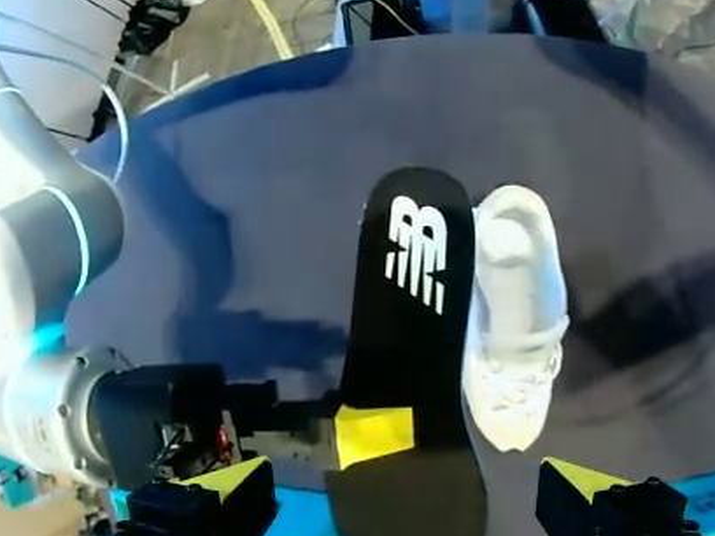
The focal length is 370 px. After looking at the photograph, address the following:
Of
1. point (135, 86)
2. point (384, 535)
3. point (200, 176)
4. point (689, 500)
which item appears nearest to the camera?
point (384, 535)

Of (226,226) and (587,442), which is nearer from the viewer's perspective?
(587,442)

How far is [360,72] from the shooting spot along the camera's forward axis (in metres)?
0.471

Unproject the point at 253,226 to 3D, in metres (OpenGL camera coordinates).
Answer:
(-0.145, 0.060, -0.501)

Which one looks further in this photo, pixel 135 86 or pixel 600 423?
pixel 135 86

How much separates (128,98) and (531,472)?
2.416 meters

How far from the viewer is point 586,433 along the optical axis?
36.6cm

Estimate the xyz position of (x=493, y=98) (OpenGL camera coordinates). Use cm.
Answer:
(16.4, 22.4, -42.0)

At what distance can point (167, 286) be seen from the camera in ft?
1.785

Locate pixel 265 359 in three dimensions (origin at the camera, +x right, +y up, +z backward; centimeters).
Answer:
(-12.9, -12.2, -48.8)

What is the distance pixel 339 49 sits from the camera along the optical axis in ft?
1.582

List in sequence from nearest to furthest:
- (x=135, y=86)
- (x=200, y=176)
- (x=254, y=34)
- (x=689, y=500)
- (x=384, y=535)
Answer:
(x=384, y=535), (x=689, y=500), (x=200, y=176), (x=254, y=34), (x=135, y=86)

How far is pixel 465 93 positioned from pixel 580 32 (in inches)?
30.90

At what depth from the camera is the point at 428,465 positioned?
0.165 meters

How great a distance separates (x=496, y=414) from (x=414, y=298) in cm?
24.1

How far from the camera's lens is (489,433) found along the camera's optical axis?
35.5 cm

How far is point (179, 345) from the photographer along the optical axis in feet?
1.750

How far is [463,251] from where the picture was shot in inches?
7.04

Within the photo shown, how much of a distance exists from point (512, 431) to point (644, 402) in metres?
0.202

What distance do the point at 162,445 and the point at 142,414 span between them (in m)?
0.025

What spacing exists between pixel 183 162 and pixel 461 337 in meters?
0.550

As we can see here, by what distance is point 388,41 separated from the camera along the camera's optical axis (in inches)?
18.20

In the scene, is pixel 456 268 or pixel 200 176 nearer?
pixel 456 268
